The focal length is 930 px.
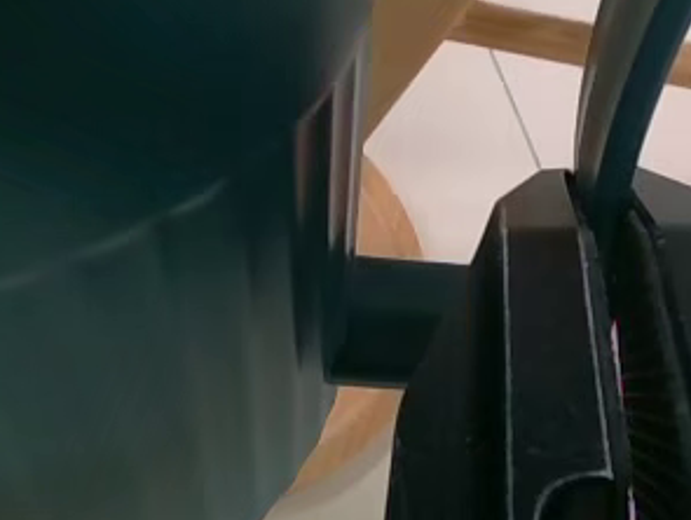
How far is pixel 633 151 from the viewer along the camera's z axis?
0.077m

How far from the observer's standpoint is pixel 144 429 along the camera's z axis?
0.086m

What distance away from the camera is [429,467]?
6.3cm

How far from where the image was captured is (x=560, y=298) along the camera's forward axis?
6.9 centimetres

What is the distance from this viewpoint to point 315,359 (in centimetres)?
9.7

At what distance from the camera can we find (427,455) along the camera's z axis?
0.208 feet

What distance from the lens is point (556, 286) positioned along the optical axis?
7.0cm

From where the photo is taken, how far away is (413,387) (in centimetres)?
6.9

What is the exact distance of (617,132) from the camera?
7.6 centimetres
